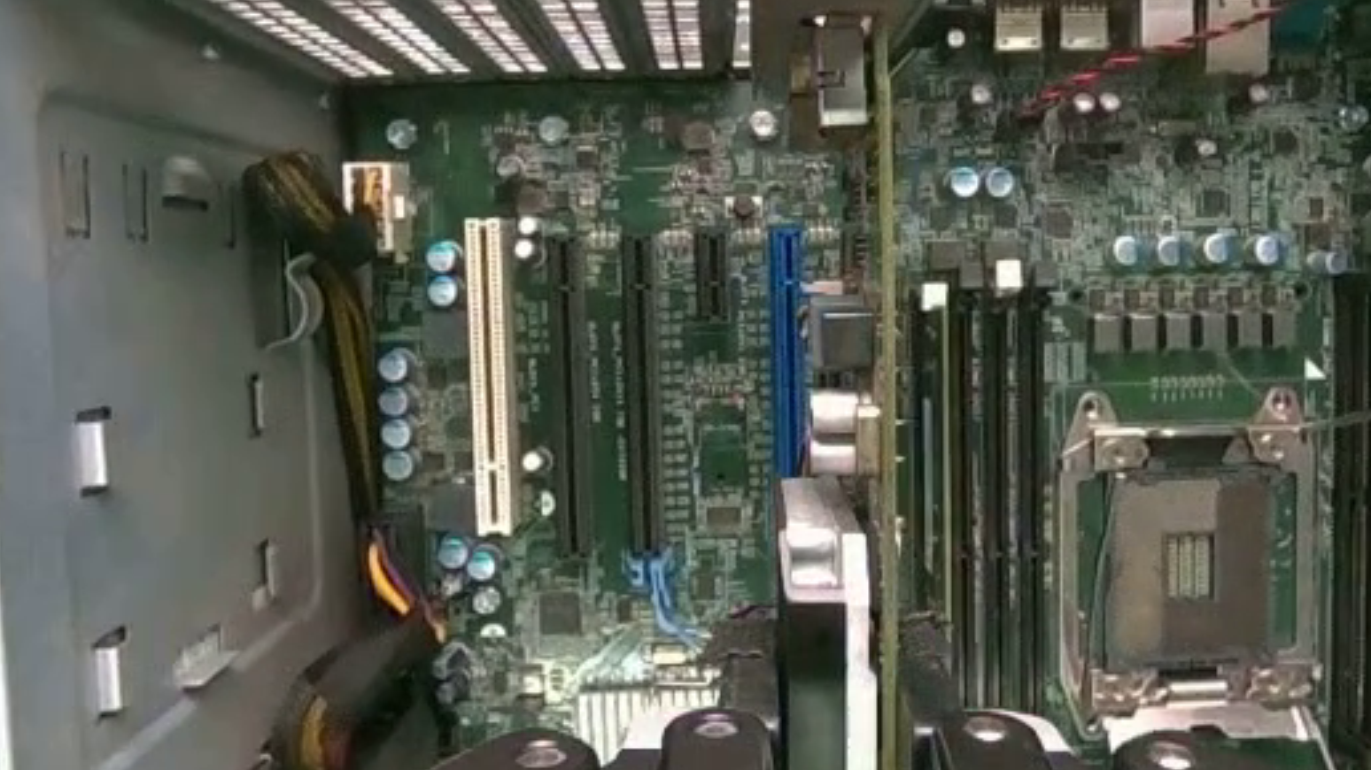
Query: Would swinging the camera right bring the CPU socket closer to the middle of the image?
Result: yes
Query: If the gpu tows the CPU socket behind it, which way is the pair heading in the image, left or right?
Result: left
